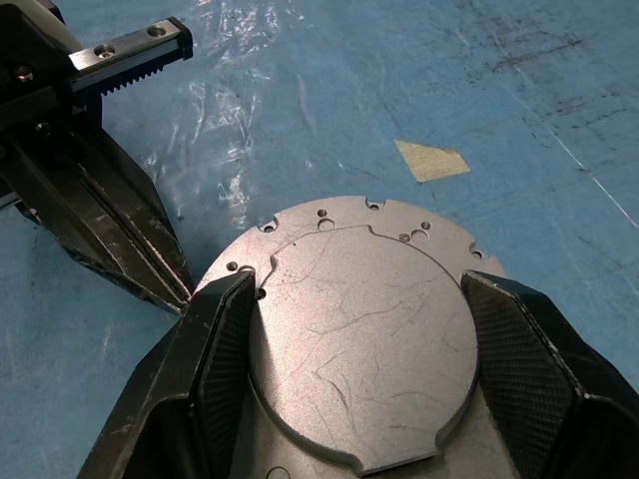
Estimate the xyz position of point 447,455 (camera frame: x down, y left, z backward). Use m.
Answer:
(0.044, -0.027, -0.081)

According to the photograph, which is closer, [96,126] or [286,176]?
[96,126]

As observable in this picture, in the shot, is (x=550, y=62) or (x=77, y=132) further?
(x=550, y=62)

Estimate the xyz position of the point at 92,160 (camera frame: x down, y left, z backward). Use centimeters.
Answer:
(-2.4, 6.7, -11.7)

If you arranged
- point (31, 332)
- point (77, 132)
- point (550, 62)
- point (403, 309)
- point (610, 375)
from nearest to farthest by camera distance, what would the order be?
point (610, 375), point (403, 309), point (77, 132), point (31, 332), point (550, 62)

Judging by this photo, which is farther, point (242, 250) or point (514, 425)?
point (242, 250)

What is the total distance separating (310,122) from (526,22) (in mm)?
148

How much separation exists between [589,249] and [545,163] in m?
0.045

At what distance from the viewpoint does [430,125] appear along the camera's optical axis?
0.193 meters

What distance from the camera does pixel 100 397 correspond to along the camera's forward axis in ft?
0.456

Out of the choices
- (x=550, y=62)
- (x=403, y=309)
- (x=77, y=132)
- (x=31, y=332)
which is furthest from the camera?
(x=550, y=62)

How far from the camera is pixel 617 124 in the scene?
0.181 m

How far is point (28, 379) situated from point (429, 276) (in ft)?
0.489

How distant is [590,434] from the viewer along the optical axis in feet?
0.199

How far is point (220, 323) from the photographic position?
0.077 meters

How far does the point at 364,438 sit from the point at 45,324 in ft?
0.464

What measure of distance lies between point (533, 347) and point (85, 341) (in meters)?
0.152

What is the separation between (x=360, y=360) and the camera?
8.7 centimetres

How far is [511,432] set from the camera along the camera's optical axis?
3.07 inches

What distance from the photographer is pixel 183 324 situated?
7.7 cm

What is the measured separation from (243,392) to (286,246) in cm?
3.8

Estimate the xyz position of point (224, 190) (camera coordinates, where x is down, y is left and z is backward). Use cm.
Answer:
(-2.4, 4.3, -18.3)

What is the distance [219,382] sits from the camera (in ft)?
0.238
